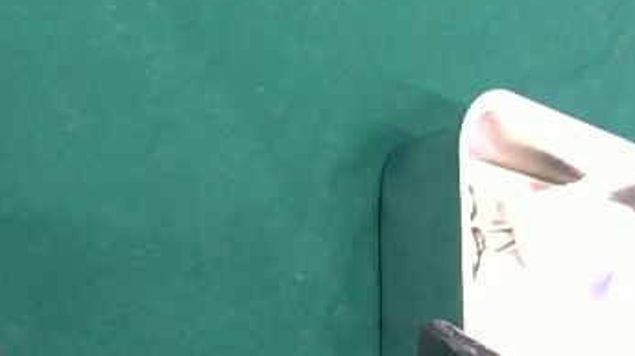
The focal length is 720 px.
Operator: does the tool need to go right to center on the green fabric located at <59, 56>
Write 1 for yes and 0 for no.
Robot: 0
